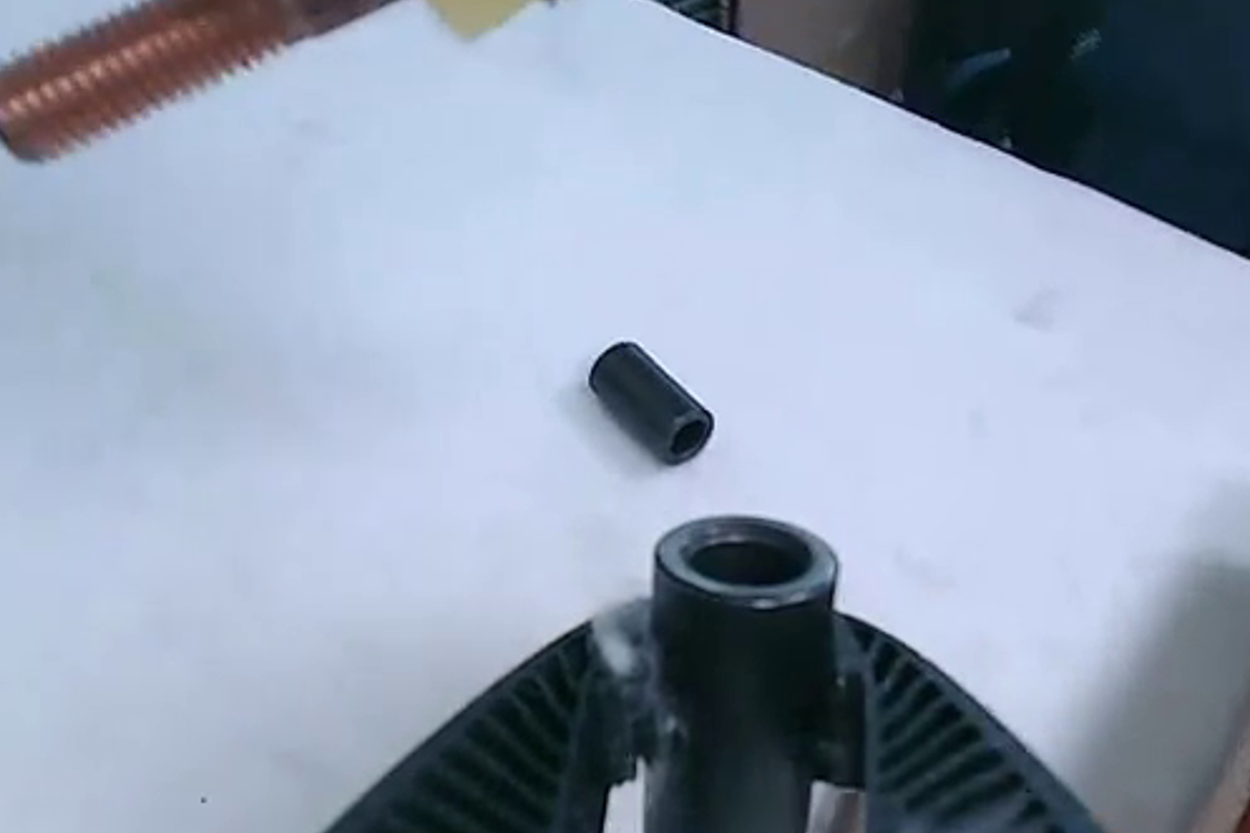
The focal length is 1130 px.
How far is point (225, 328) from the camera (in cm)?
30.4
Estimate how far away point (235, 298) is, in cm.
31.3
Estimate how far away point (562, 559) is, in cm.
26.0
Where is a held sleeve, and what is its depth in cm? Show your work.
Pixel: (743, 673)
Edges: (660, 700), (831, 704)
Apparent size = √((831 - 660)² + (704 - 700)²) = 171 px
Real size ≈ 1.9 cm
Depth = focal length · real size / apparent size = 1130 · 1.9 / 171 = 12.6 cm
